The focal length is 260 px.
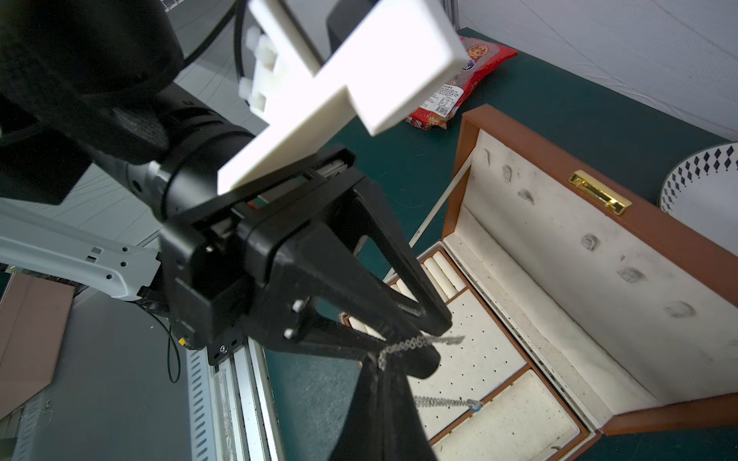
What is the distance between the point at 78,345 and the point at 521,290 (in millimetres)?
852

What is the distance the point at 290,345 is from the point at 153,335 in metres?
0.573

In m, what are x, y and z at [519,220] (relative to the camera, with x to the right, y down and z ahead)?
(0.133, -0.003, 0.245)

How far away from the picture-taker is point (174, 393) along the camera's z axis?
0.427 metres

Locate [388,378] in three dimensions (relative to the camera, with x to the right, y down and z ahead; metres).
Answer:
(0.003, 0.044, 0.078)

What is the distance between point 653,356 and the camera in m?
0.199

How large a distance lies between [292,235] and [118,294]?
39.0cm

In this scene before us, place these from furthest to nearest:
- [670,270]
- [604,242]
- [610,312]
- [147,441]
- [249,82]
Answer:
[147,441], [610,312], [604,242], [670,270], [249,82]

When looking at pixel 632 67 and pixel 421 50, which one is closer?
pixel 421 50

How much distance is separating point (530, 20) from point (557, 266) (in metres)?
0.540

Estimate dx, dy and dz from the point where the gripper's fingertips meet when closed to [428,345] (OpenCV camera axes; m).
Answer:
(0.020, -0.004, 0.012)

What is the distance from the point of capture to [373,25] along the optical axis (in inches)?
2.38

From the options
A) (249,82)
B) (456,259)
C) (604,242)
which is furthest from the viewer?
(456,259)

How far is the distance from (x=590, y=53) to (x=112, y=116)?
66.5cm

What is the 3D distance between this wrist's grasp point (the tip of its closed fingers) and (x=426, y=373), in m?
0.024

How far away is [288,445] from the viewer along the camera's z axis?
0.345 m

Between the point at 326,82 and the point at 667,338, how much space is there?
0.275 meters

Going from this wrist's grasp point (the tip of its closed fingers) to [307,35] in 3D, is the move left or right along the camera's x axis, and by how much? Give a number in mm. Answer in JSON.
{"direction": "left", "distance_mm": 21}

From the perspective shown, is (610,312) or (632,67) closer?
(610,312)

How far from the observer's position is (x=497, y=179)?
0.248 metres

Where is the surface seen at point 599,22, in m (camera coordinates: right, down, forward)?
(0.372, -0.316, 0.434)

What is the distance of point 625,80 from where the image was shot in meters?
0.447

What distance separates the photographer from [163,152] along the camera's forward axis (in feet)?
0.398

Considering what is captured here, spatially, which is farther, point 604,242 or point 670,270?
point 604,242

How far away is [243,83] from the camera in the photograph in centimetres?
11.9

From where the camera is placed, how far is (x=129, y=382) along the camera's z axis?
0.465 meters

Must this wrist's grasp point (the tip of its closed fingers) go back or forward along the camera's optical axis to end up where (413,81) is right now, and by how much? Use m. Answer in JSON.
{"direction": "back", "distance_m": 0.033}
